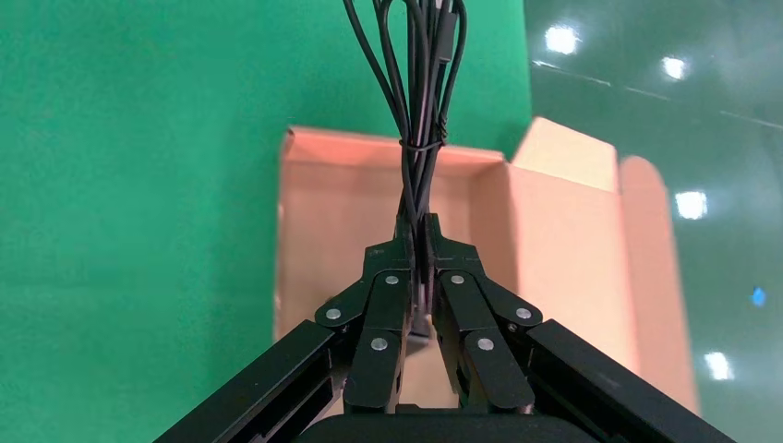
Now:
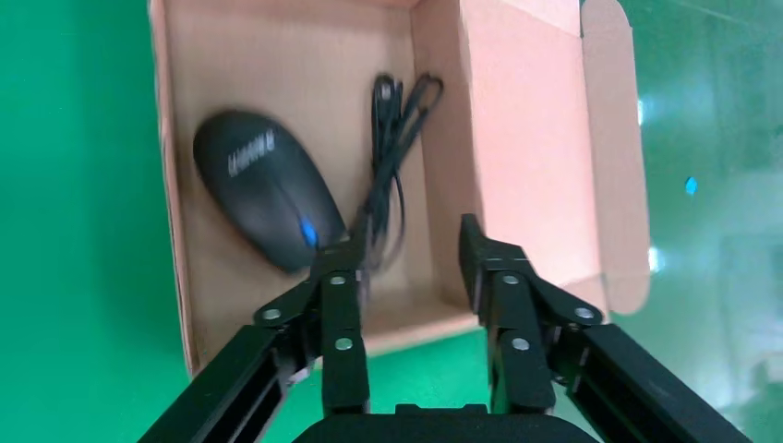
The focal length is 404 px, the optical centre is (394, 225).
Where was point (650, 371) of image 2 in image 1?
on the gripper
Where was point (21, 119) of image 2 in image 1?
[173, 277]
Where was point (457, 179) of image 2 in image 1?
hidden
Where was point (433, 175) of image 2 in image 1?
hidden
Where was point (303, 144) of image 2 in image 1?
hidden
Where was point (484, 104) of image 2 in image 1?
[530, 262]
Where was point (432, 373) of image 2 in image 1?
out of view
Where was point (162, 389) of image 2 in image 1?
out of view
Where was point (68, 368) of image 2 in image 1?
out of view
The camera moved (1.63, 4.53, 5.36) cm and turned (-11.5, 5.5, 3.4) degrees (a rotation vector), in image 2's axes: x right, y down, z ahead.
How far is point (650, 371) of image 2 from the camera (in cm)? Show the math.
In image 1: it moves with the camera, so can't triangulate
Estimated depth ~ 8.5 cm
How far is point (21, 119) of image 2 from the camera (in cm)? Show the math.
In image 1: (173, 277)
Lens distortion: small
Without the rotation = (173, 277) rotated by (11.5, -5.5, -3.4) degrees = (123, 211)
Parallax in x = 123 - 21 = 102 px
Pixels from centre = 123 - 394 = -271 px
Depth = (focal length * move right - pixels from centre * move ahead) / parallax = (404 * 1.63 - (-271) * 5.36) / 102 = (658.52 - (-1452.56)) / 102 = 2111.08 / 102 = 20.7 cm
